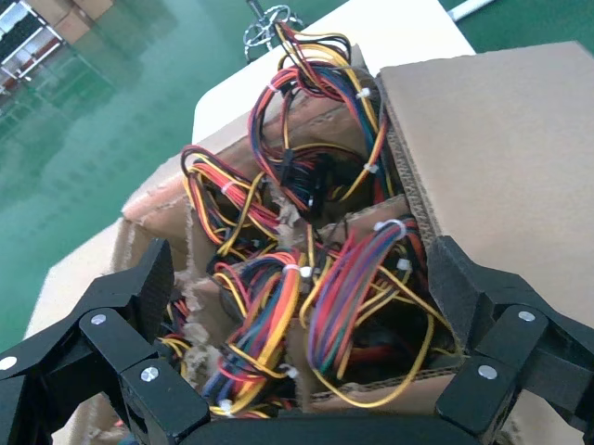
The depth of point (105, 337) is 9.5 cm.
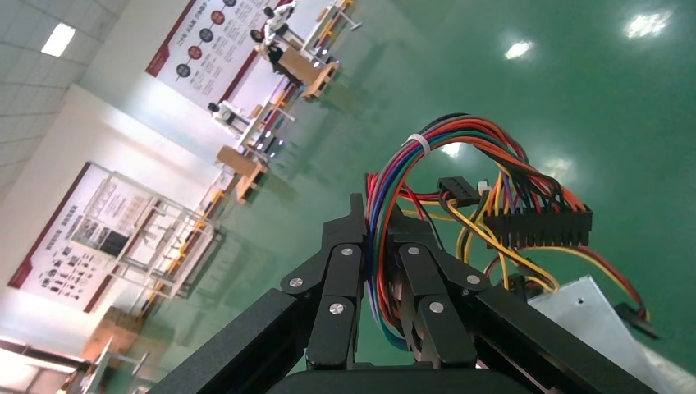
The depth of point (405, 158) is 13.6 cm.
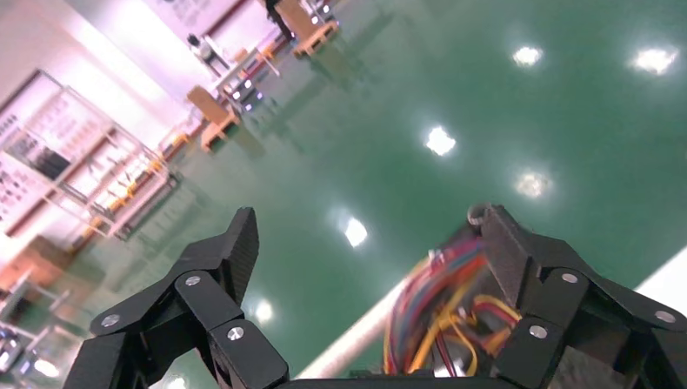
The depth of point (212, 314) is 9.5 cm.
